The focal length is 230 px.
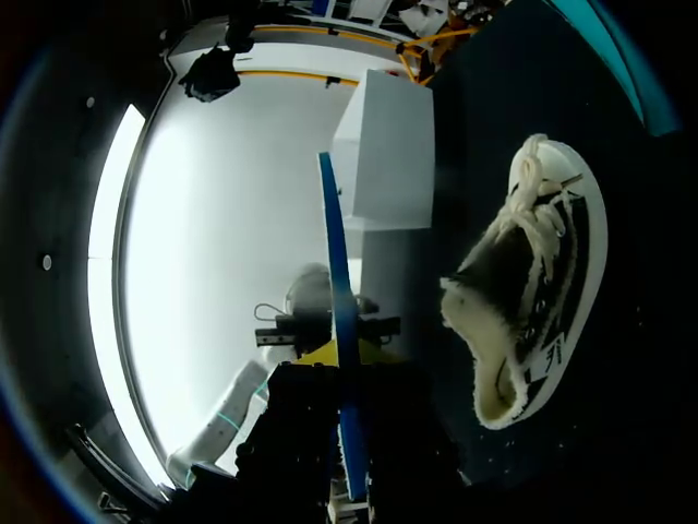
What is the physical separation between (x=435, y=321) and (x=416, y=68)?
2263 millimetres

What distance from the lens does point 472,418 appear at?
0.213m

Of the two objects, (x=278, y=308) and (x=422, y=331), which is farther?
(x=278, y=308)

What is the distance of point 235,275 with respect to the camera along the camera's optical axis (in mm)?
1487

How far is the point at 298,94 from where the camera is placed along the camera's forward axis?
1575 millimetres

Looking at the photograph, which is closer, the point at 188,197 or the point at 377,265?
the point at 377,265

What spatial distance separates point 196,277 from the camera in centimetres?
141.3

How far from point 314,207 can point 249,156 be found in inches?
25.77

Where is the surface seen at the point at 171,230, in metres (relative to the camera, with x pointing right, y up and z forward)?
(-1.341, 0.213, 1.352)

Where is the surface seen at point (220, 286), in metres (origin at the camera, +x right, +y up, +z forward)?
(-0.920, -0.195, 1.460)

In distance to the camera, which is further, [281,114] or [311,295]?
[281,114]

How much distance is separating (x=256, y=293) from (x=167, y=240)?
837mm

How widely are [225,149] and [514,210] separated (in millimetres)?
1886

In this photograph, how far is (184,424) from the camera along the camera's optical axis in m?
1.288

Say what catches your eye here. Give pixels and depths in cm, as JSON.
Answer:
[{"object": "thin blue strip", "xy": [336, 284], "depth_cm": 10.6}]

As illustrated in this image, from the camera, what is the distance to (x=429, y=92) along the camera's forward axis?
1.147ft

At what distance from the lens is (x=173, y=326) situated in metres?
1.349

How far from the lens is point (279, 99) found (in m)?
1.538
